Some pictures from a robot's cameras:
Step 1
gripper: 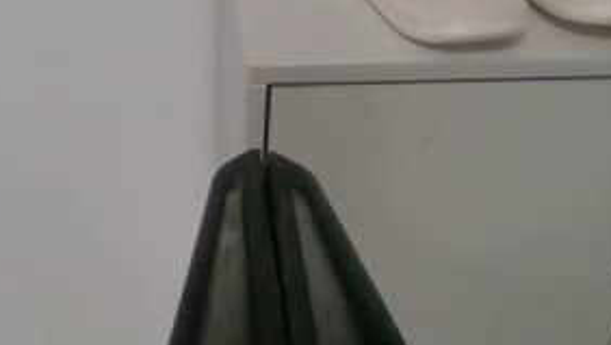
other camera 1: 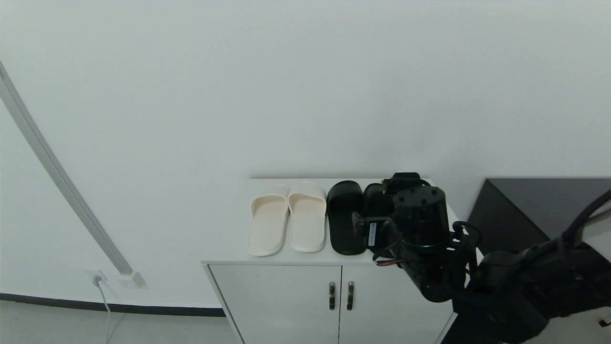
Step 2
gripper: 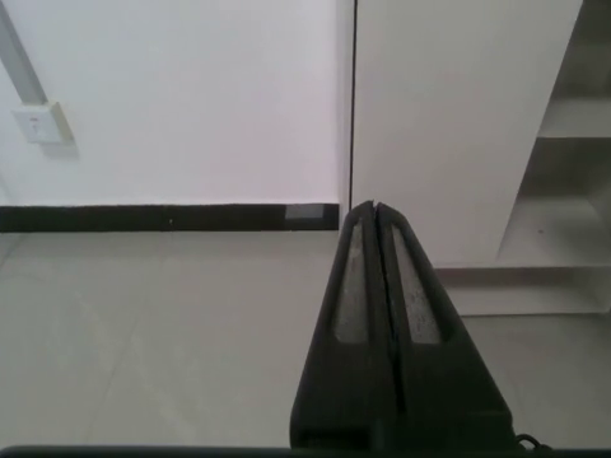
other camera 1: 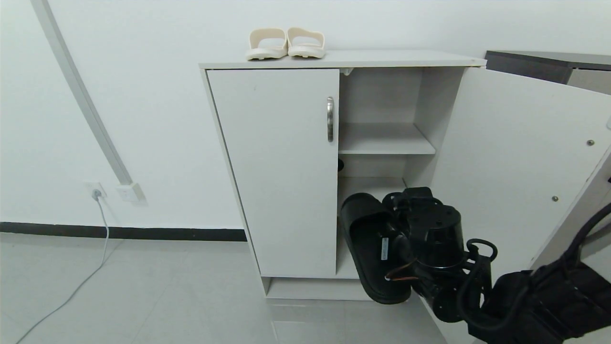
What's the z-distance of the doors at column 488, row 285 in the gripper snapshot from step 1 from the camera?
0.410 metres
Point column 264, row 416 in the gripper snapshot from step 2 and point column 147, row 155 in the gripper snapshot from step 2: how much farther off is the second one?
0.182 metres
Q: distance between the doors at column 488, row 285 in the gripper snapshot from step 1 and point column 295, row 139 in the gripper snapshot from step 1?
0.158 metres
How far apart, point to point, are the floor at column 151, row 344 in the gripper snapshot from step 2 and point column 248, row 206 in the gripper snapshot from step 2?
0.292 metres
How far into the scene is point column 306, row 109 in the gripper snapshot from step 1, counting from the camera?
0.315 metres
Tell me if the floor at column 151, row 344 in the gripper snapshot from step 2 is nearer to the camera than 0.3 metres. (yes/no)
no
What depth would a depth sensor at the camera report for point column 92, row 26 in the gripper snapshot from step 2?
0.633 metres
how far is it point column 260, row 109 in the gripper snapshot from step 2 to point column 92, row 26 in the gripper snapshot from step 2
0.265 metres
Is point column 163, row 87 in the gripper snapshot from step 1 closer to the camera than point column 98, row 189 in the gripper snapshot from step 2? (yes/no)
yes
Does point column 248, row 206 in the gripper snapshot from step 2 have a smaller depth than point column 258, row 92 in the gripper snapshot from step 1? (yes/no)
no
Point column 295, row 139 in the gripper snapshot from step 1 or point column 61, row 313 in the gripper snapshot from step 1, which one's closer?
point column 295, row 139 in the gripper snapshot from step 1
